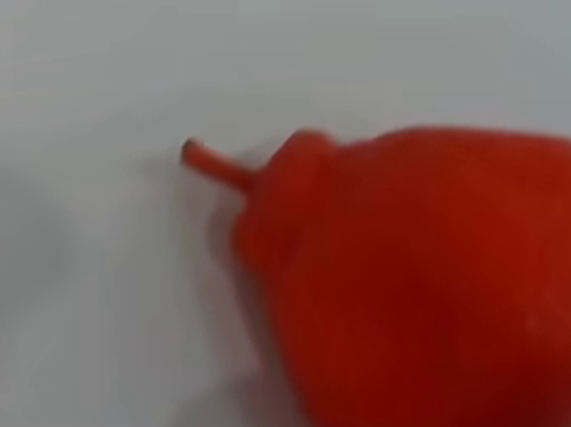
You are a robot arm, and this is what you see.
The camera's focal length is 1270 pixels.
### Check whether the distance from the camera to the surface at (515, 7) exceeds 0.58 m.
No.

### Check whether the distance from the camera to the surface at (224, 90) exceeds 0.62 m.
No.

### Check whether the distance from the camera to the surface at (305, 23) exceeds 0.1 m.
Yes.

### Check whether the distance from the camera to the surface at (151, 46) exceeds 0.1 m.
Yes.

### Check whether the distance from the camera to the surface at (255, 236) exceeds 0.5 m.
No.

